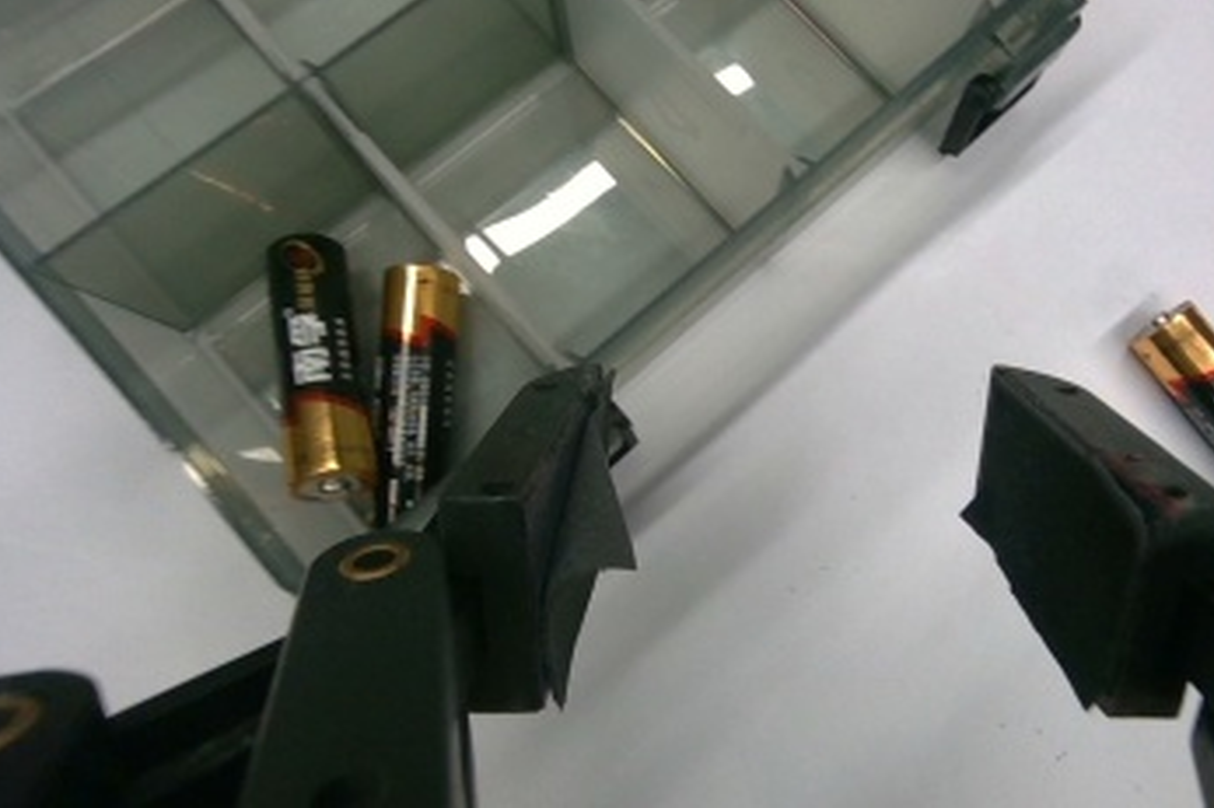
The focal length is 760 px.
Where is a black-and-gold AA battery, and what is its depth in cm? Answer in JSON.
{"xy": [418, 309], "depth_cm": 13.9}
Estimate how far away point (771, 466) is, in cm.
15.1
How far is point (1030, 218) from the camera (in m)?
0.17
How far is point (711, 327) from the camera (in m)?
0.16
